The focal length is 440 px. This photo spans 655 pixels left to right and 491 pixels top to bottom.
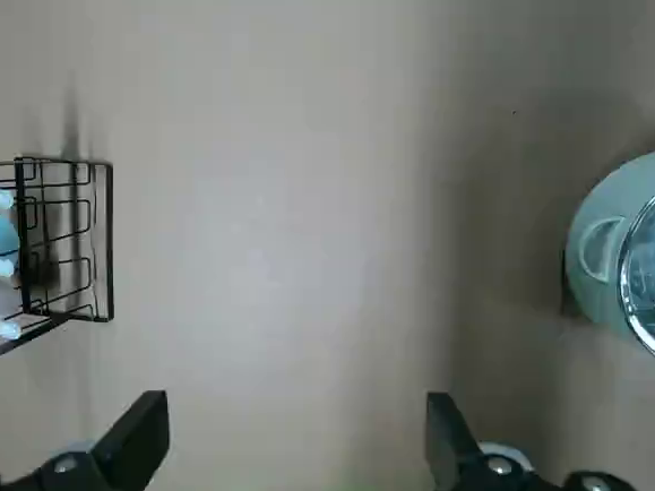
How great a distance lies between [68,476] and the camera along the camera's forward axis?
90 millimetres

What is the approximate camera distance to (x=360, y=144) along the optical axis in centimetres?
57.9

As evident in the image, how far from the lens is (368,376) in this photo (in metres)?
0.626

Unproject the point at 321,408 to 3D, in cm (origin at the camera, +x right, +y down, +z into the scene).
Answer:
(-0.8, 24.0, 63.8)

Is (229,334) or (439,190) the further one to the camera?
(229,334)

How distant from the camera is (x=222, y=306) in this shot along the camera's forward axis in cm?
62.2

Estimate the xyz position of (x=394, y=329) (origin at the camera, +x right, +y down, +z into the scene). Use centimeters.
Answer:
(9.3, 11.8, 61.4)

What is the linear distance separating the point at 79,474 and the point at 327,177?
0.519 metres

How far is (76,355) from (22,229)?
0.665 ft

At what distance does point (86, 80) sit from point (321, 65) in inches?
12.44

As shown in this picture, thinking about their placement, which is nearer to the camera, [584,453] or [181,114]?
[181,114]

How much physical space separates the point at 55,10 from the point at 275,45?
0.961ft

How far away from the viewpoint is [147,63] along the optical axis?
0.577 metres

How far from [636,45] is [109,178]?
700 millimetres

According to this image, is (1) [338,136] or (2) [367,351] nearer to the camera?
(1) [338,136]

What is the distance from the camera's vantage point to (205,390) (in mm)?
644

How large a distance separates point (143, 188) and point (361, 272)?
32.2 cm

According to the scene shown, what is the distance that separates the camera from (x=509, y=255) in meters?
0.590

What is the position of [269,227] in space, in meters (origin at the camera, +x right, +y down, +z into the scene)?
(-0.079, -0.024, 0.602)

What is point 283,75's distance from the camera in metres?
0.571

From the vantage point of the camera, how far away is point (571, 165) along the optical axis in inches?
22.43
